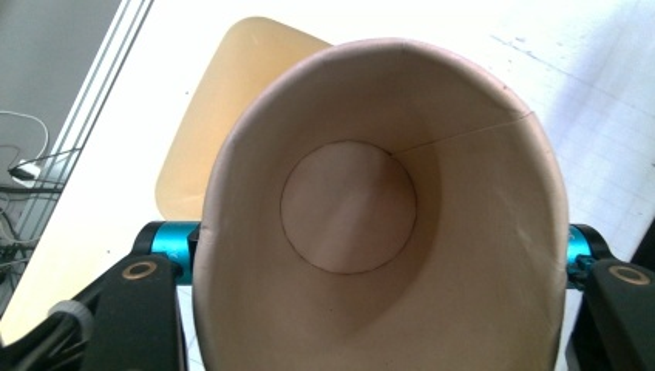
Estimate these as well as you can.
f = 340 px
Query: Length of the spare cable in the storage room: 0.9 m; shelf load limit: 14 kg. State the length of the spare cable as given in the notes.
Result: The spare cable is 0.9 m long.
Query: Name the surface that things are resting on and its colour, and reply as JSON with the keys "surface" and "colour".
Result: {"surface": "table", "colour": "white"}
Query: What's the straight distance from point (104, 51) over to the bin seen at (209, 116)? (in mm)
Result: 1052
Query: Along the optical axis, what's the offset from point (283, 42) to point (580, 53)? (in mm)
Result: 104
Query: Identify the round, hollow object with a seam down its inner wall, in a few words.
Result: An empty cup-like container
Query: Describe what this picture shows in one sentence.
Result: A robot gripper's two dark jaws with teal parts sit on either side of an empty beige cup-like container, seen from above, over a white surface with a flat yellowish-tan item on it.
